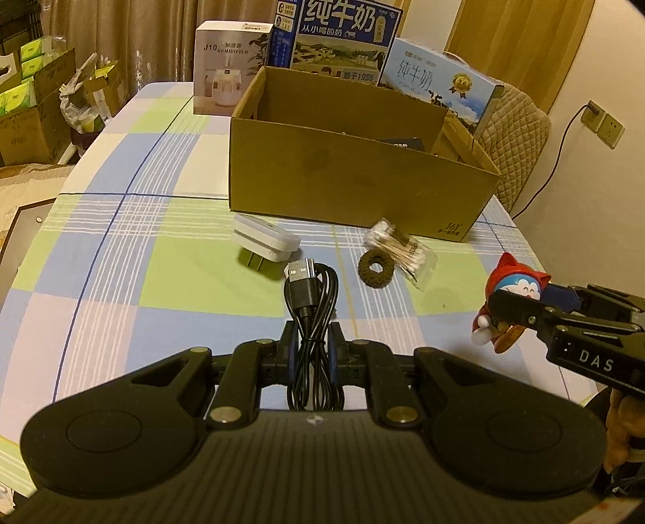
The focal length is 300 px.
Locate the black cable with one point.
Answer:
[311, 290]

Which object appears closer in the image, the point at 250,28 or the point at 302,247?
the point at 302,247

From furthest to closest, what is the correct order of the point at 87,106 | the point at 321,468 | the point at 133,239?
1. the point at 87,106
2. the point at 133,239
3. the point at 321,468

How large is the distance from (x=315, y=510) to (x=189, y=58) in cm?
166.3

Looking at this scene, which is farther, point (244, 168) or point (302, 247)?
point (302, 247)

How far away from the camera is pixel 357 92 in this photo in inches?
17.20

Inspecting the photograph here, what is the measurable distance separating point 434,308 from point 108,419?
334 mm

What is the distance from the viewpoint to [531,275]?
0.171 m

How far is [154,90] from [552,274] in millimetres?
1303

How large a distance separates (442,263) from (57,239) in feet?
1.670

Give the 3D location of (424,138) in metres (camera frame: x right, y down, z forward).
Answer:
(0.201, -0.215, 0.497)

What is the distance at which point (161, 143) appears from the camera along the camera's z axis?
43.5 centimetres

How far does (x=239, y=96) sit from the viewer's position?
19.54 inches

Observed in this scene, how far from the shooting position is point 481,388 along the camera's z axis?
0.063m

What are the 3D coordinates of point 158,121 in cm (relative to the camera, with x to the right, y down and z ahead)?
(-29.8, -25.6, 47.9)

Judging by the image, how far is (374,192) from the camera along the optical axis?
1.124ft

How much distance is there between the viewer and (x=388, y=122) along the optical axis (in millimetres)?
479

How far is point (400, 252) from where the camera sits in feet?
1.159
